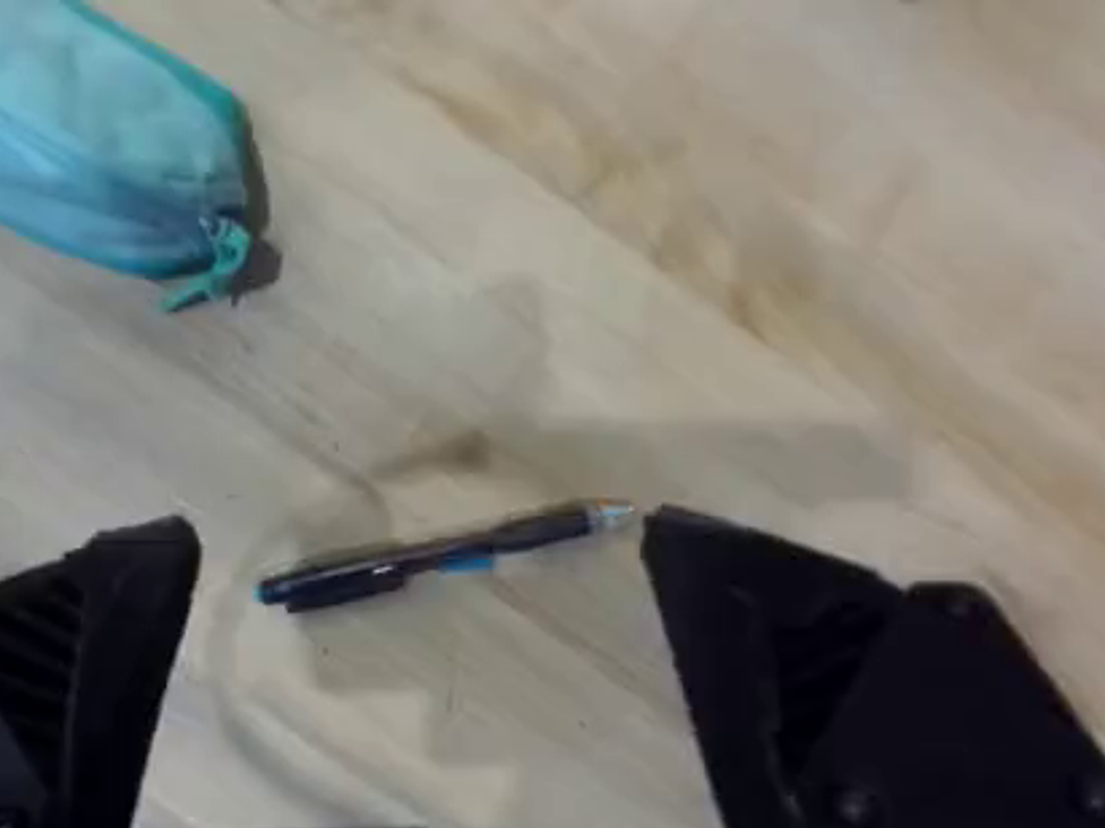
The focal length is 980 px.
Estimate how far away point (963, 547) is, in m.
0.37
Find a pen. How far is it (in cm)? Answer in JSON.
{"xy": [444, 555], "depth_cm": 37.2}
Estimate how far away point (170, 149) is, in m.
0.32
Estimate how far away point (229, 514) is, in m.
0.38
